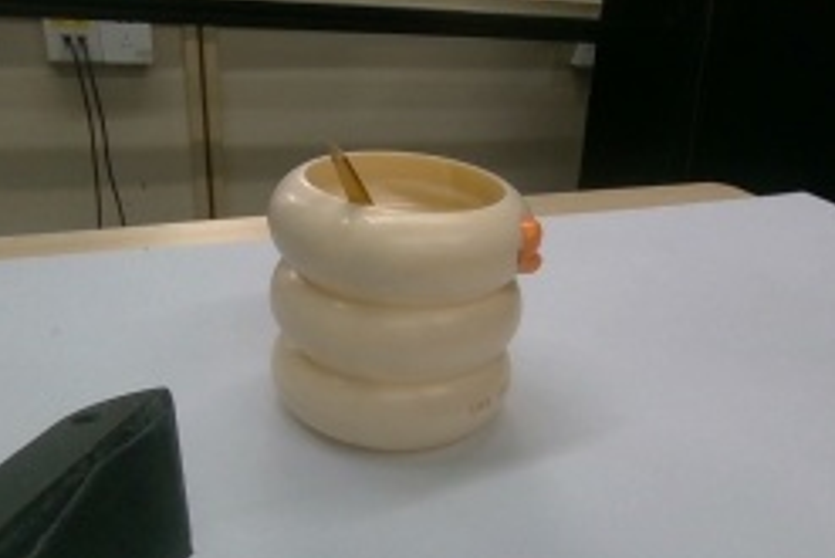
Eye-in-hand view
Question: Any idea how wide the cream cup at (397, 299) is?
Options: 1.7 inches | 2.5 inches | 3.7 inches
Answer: 3.7 inches

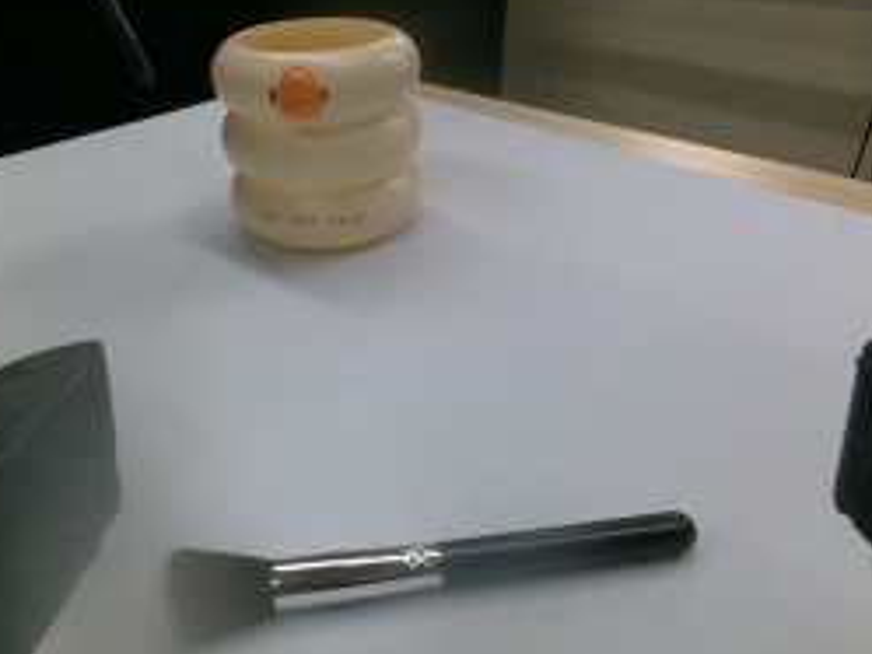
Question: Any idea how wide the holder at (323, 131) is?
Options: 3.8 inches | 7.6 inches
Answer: 3.8 inches

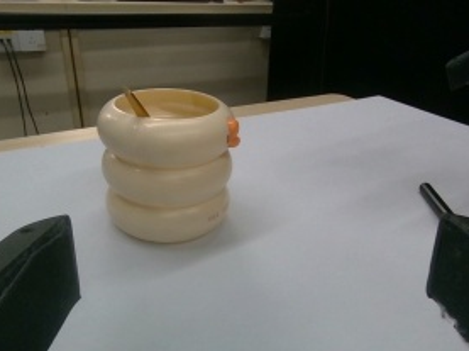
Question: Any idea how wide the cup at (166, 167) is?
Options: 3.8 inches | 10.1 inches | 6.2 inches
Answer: 3.8 inches

